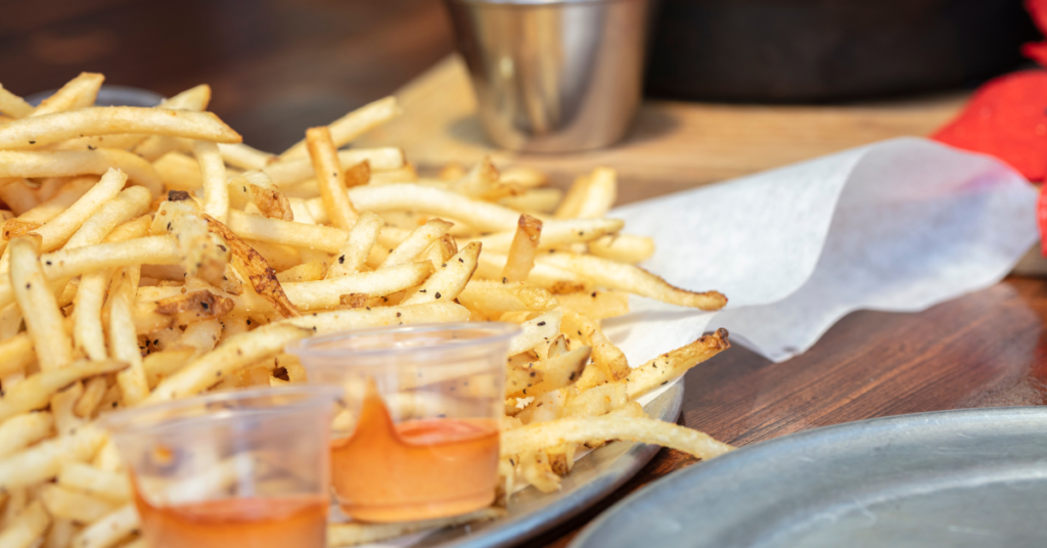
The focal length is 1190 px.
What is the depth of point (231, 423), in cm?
28.8
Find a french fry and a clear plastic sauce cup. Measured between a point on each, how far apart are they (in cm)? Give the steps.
French fry: pixel (608, 432), depth ≈ 33.8 cm
Clear plastic sauce cup: pixel (412, 415), depth ≈ 31.9 cm
Difference in the image plane ≈ 5.4 cm
Depth difference = 33.8 - 31.9 = 1.9 cm
Total distance = √(difference in the image plane² + depth difference²) = √(5.4² + 1.9²) = 5.7 cm
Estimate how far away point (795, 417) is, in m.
0.413
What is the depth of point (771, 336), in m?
0.485
